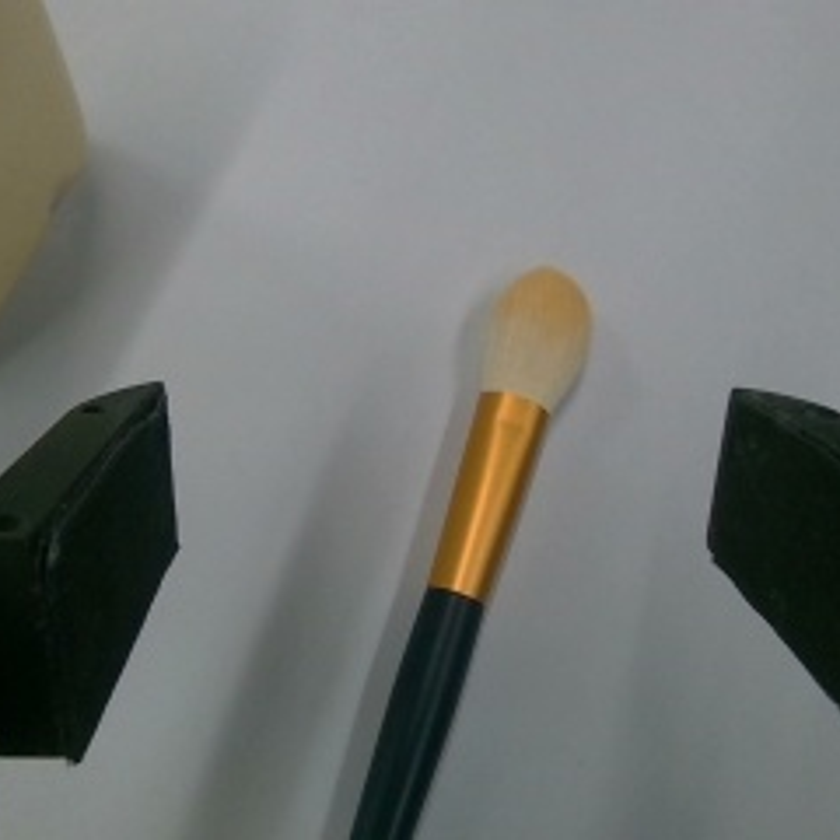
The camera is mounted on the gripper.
### will need to grip the gold ferrule, how wide is it
Measure in centimetres. Just the number.
1.3

### How long would the gold ferrule be if I held it up to a ruler? Measure in centimetres. Just the number.
4.4

